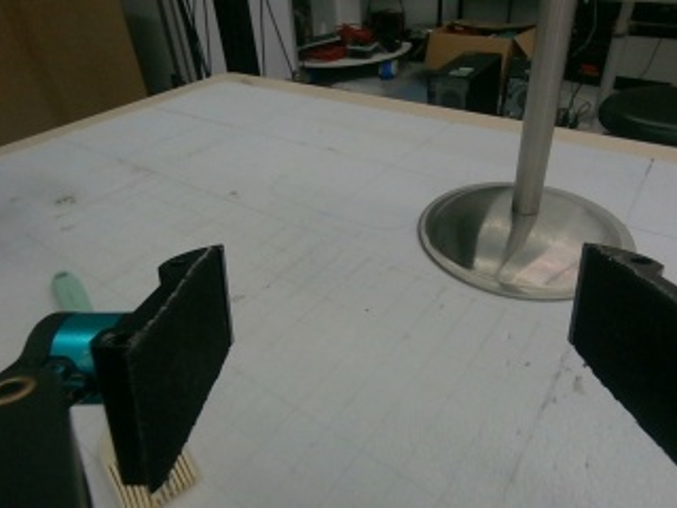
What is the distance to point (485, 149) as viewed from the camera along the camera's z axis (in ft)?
1.478

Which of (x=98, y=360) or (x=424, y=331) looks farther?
(x=424, y=331)

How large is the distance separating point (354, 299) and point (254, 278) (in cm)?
7.1

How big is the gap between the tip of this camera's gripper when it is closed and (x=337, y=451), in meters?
0.124

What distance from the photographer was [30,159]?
51.1cm

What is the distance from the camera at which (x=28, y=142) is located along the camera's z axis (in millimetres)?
587

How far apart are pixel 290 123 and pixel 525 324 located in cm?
38.4

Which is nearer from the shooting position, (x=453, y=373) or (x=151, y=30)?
(x=453, y=373)

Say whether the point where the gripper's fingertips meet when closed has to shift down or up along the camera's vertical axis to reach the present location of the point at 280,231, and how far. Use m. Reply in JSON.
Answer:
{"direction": "up", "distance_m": 0.023}

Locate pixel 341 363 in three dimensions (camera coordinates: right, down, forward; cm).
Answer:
(0.2, 5.8, 24.5)

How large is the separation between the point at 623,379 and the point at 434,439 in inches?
5.38

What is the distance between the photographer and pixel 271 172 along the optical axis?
0.442m

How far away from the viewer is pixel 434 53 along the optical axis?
107.17 inches

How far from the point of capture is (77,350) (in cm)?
7.4

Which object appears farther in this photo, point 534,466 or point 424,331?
point 424,331

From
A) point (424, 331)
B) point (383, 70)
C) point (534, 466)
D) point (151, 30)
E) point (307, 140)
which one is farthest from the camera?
point (383, 70)

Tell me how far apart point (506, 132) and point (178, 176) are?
1.113 ft

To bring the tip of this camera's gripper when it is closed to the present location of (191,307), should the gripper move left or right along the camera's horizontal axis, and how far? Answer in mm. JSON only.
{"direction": "left", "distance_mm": 39}

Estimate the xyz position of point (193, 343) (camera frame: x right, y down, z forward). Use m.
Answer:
(-0.026, 0.016, 0.083)

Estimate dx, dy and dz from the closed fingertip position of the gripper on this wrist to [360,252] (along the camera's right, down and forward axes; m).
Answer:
(0.003, -0.007, 0.213)

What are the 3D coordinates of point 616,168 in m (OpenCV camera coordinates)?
(0.249, -0.077, 0.402)

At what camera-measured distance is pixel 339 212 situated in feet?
1.222

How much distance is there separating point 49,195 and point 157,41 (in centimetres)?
209.4

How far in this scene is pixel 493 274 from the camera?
0.288 m

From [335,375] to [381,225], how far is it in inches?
5.76

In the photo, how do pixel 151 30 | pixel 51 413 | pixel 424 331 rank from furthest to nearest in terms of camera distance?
pixel 151 30, pixel 424 331, pixel 51 413

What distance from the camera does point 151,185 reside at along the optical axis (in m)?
0.438
